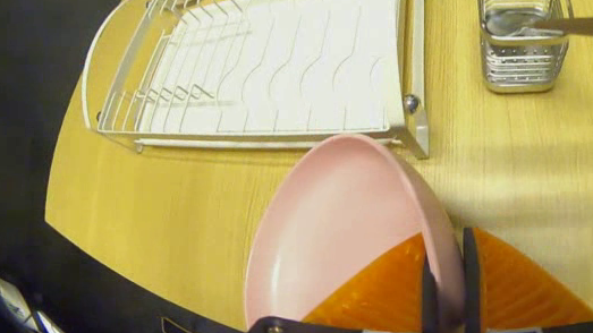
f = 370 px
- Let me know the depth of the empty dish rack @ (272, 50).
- 0.439 meters
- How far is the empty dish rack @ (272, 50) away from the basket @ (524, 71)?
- 0.296 meters
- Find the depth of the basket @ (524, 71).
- 0.258 meters
